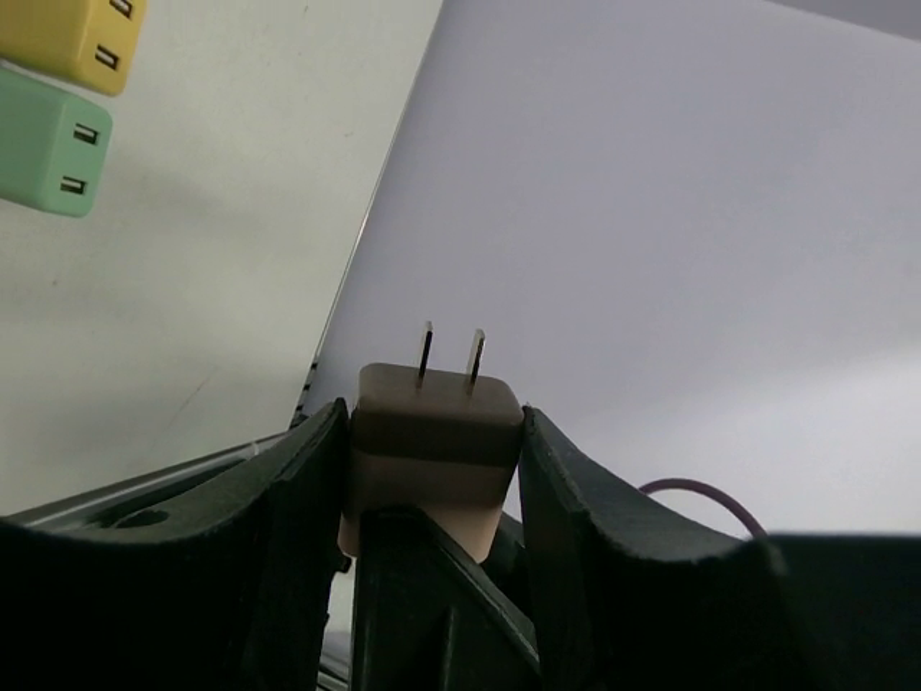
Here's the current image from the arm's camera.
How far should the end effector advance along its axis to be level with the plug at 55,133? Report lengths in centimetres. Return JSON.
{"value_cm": 8.5}

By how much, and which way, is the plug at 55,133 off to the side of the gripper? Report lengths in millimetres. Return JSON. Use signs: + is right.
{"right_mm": -125}

